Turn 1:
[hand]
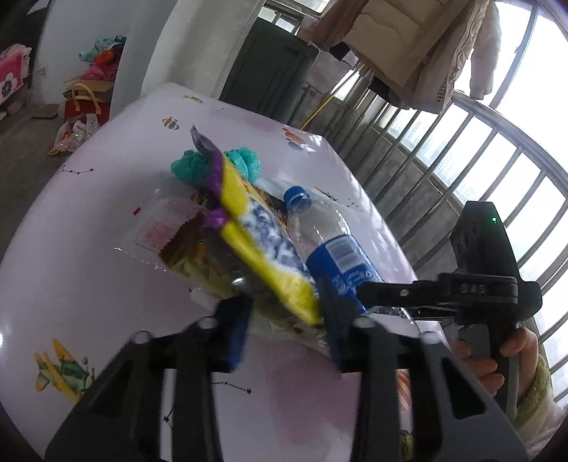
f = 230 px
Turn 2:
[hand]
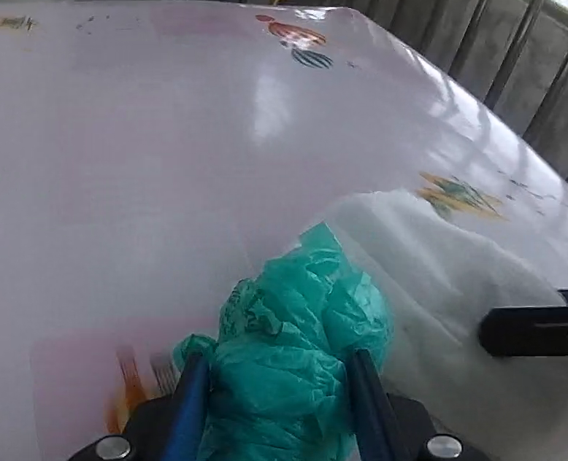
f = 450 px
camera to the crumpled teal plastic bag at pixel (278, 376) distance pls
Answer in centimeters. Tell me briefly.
10.3 cm.
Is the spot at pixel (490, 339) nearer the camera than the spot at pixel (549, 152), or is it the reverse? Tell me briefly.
Closer: the spot at pixel (490, 339)
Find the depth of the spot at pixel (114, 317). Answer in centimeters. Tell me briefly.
Somewhere near 16.0 cm.
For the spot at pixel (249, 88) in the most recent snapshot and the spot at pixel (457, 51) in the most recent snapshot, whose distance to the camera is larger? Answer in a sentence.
It would be the spot at pixel (457, 51) in the most recent snapshot.
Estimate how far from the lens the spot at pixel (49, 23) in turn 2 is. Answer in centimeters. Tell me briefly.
Estimated at 35.6 cm.
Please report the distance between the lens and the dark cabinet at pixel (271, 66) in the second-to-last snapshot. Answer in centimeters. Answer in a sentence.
The dark cabinet at pixel (271, 66) in the second-to-last snapshot sits about 78.4 cm away.
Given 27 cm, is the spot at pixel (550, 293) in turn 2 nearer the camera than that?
Yep.
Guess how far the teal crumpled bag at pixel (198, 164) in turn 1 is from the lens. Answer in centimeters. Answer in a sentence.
The camera is 23.0 cm from the teal crumpled bag at pixel (198, 164) in turn 1.
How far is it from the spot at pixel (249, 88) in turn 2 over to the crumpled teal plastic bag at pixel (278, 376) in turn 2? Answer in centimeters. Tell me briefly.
Roughly 26.4 cm.
